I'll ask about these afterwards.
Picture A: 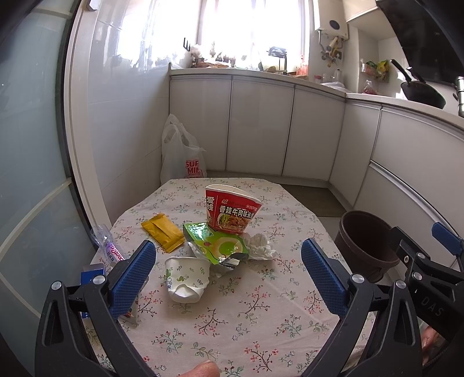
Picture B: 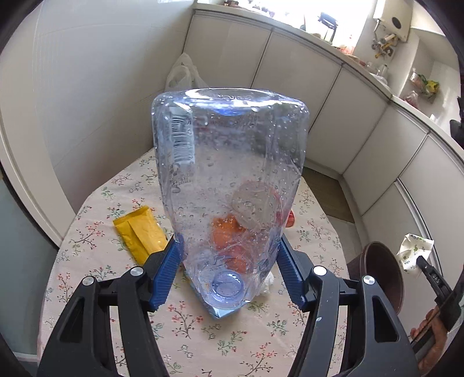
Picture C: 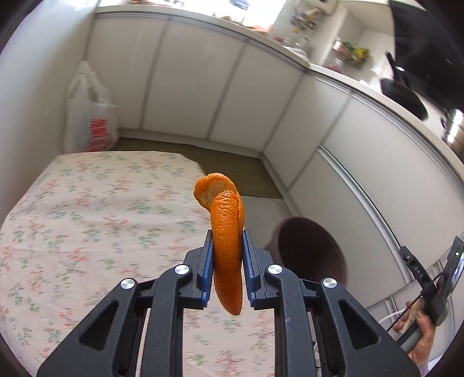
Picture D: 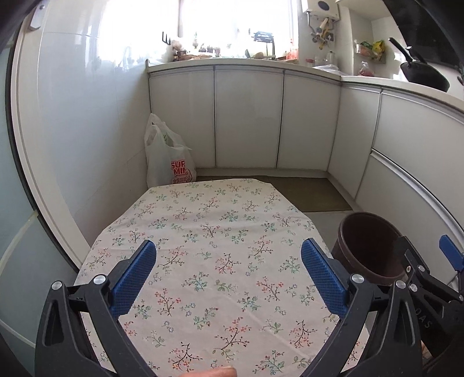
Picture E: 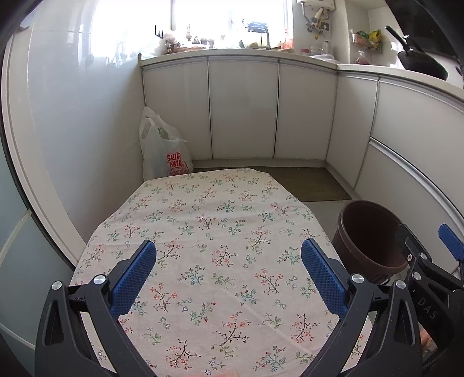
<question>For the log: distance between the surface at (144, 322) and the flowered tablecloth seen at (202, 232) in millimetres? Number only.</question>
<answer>242</answer>
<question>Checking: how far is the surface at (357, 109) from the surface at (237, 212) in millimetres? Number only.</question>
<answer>878</answer>
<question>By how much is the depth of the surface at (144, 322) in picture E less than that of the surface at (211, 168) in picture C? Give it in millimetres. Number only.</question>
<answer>769</answer>
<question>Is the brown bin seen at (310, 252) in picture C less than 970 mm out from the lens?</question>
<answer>yes</answer>
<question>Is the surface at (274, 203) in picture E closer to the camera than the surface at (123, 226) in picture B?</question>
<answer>no</answer>
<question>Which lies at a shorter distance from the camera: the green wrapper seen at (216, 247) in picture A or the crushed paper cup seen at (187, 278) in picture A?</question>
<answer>crushed paper cup</answer>
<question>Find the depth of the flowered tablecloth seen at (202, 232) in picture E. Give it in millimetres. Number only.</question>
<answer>406</answer>
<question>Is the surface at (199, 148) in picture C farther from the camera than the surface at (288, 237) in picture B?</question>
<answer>yes</answer>
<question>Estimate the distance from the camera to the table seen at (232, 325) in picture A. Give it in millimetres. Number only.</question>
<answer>237</answer>
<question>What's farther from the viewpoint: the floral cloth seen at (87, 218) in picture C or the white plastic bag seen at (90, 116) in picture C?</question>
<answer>white plastic bag</answer>
